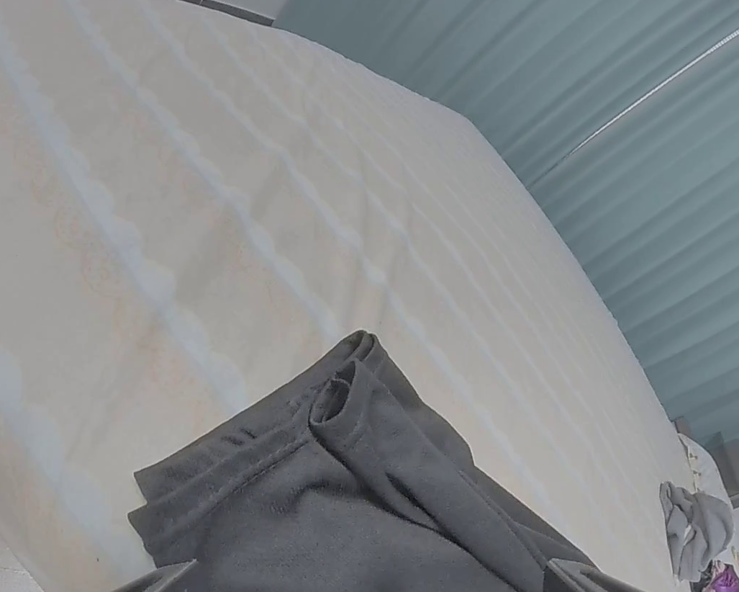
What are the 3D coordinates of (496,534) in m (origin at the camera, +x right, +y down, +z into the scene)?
(0.073, 0.129, 0.172)

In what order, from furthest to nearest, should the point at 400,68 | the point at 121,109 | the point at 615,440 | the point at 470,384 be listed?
1. the point at 400,68
2. the point at 615,440
3. the point at 470,384
4. the point at 121,109

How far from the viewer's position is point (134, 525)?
0.318ft

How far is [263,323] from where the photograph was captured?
18.9cm

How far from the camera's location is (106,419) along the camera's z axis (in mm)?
116

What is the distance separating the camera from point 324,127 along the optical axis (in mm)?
390

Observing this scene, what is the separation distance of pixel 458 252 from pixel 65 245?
36.2cm

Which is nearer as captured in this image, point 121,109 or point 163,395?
point 163,395

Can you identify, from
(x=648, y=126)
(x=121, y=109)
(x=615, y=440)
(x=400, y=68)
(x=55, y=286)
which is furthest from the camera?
(x=400, y=68)

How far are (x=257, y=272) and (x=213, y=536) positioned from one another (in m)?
0.139

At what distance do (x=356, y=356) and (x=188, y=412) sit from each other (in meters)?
0.087

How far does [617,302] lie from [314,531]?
1.746m

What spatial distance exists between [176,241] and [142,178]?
0.159 feet

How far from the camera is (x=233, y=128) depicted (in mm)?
280

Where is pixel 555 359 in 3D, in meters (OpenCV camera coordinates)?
(0.246, 0.076, 0.458)

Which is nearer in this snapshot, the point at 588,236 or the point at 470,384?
the point at 470,384

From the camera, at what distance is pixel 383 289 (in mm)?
280

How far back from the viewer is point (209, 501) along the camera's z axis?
11.5 centimetres

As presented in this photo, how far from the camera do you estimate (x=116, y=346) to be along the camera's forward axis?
0.134 meters

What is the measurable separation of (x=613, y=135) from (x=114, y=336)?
5.739ft

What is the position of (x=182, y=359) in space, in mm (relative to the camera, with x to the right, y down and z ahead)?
(-81, 24, 150)

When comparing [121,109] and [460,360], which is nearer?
[121,109]

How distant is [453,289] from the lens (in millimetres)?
359
